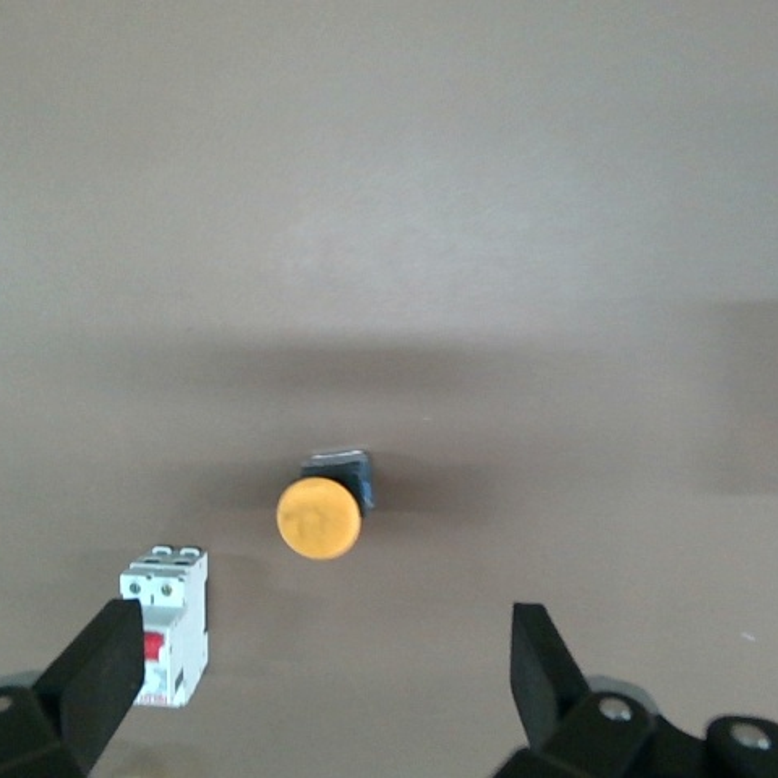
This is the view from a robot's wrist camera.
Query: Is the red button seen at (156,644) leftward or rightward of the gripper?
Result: left
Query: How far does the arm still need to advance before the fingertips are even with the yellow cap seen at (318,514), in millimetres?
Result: 126 millimetres
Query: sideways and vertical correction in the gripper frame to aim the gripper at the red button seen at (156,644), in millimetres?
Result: left: 99 millimetres, then down: 86 millimetres
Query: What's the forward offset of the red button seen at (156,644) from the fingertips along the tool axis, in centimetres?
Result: 14.5 centimetres
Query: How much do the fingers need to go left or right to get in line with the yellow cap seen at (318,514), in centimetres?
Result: left: 1.4 centimetres
